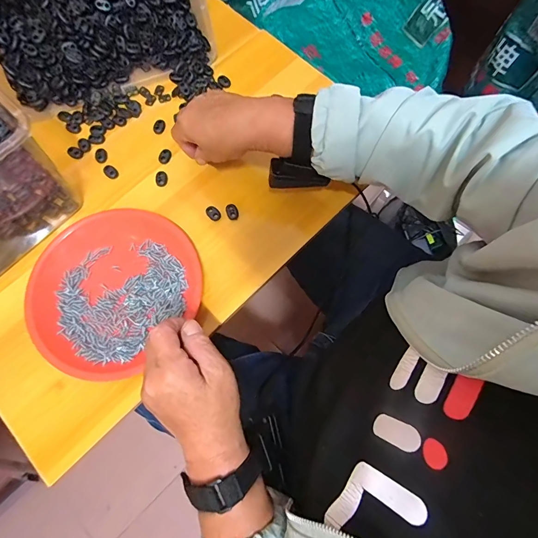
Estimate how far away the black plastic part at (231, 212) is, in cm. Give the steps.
Opposite edges: (232, 203), (232, 220)
Physical span: about 2.2 cm
Span in pixels = 220 - 203 = 17 px
Focal length: about 330 px
Depth = focal length * physical span / span in pixels = 330 * 2.2 / 17 = 42.7 cm
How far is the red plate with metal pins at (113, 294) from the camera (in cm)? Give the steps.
Opposite edges: (24, 297), (202, 297)
Physical span: about 21.0 cm
Span in pixels = 202 - 24 = 178 px
Depth = focal length * physical span / span in pixels = 330 * 21.0 / 178 = 38.9 cm
